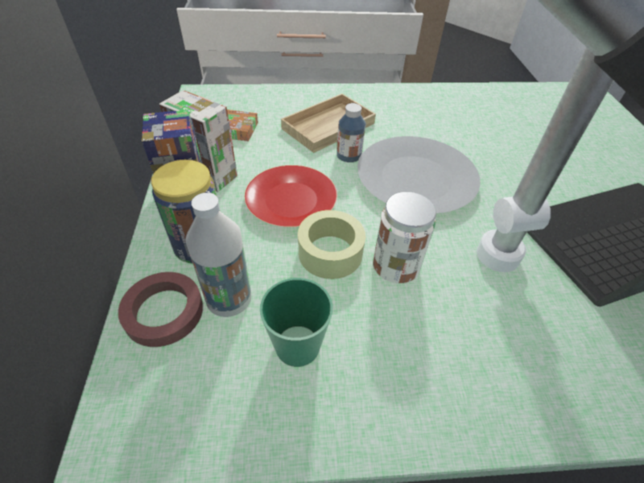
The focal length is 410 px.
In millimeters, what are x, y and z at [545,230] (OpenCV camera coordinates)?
(395, -19, 726)

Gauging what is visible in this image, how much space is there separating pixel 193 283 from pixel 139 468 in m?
0.24

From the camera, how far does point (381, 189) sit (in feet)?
2.59

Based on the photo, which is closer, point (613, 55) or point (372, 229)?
point (613, 55)

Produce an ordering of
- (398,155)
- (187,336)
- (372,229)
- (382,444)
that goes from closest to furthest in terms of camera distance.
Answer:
(382,444) < (187,336) < (372,229) < (398,155)

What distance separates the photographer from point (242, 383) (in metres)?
0.54

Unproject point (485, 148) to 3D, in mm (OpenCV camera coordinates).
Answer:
(360, -205, 907)

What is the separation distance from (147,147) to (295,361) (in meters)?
0.37

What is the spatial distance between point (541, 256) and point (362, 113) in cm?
50.7

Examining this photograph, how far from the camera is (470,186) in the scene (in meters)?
0.80

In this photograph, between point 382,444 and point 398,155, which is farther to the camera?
point 398,155

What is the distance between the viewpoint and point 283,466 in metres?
0.48

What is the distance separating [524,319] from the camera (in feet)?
2.03

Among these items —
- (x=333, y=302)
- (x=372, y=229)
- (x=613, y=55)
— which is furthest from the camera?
(x=372, y=229)

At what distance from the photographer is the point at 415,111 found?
1002 millimetres

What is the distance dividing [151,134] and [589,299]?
27.92 inches

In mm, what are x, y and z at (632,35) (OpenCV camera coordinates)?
(168, -112, 222)

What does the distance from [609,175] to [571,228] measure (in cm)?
22.9

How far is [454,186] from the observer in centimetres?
80.9

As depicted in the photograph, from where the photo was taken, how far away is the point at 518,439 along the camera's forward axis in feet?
1.65

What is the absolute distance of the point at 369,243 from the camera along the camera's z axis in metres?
0.71

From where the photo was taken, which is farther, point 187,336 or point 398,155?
point 398,155

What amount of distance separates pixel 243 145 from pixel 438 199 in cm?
42.6
